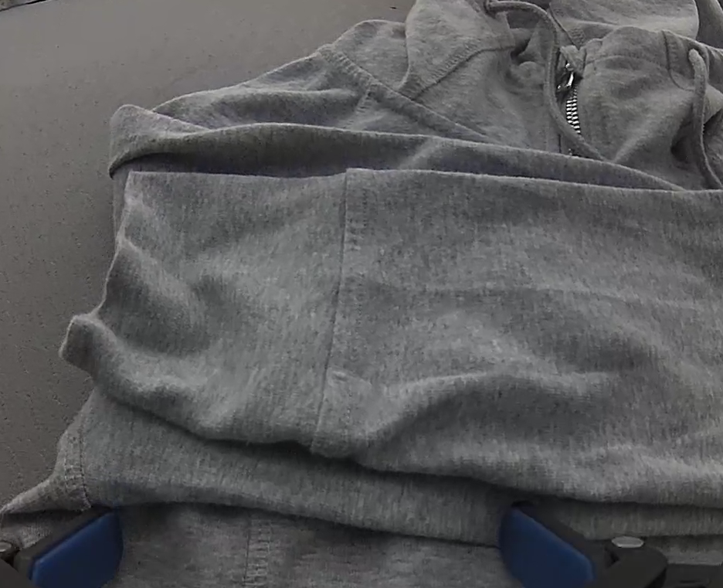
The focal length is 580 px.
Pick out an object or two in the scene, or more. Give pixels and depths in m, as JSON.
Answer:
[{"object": "metal zipper", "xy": [571, 103], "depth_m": 0.226}, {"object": "grey hoodie", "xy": [467, 293], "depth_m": 0.175}]

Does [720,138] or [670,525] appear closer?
[670,525]

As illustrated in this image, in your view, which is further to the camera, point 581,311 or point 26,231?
point 26,231

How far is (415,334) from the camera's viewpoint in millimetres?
164

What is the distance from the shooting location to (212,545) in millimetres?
129

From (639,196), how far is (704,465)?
0.323 feet

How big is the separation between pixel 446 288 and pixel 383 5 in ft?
0.773

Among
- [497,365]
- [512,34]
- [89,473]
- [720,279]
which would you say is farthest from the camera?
[512,34]

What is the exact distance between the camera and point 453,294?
175 millimetres

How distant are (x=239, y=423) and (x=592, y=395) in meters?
0.098

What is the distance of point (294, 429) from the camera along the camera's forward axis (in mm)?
137

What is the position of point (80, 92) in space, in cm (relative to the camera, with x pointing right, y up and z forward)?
(-15.5, 12.0, 28.7)

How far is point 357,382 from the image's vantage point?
0.149m

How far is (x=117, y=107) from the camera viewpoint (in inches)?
10.76

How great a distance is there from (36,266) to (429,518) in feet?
0.596

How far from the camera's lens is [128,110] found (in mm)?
205

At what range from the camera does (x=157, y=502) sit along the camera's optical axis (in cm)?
13.3

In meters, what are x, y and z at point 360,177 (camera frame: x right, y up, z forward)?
(0.000, 0.039, 0.190)
